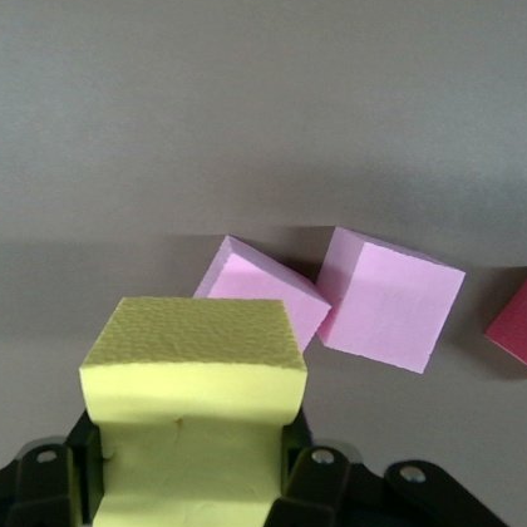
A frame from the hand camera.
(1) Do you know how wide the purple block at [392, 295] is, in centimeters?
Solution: 7.7 centimeters
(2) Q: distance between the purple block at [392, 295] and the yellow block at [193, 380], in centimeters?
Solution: 17.1 centimeters
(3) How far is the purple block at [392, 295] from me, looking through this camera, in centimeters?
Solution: 26.6 centimeters
